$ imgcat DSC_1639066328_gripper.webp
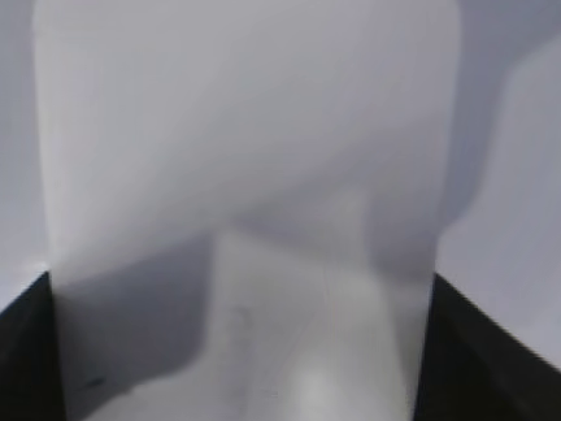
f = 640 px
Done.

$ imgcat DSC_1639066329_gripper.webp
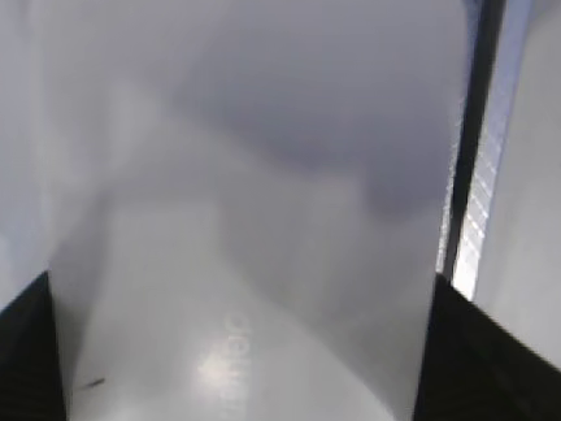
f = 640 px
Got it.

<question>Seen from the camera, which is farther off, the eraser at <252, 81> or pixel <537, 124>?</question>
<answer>pixel <537, 124></answer>
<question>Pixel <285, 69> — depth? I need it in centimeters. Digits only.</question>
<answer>9.0</answer>
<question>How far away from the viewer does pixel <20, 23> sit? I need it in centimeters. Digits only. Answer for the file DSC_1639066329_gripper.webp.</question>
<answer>11.3</answer>
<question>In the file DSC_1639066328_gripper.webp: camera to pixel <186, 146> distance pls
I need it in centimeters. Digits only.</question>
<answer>9.3</answer>
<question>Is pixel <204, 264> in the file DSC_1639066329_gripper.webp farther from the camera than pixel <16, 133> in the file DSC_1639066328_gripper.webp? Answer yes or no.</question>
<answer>no</answer>
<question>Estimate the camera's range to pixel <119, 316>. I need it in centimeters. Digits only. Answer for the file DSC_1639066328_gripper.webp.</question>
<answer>10.4</answer>
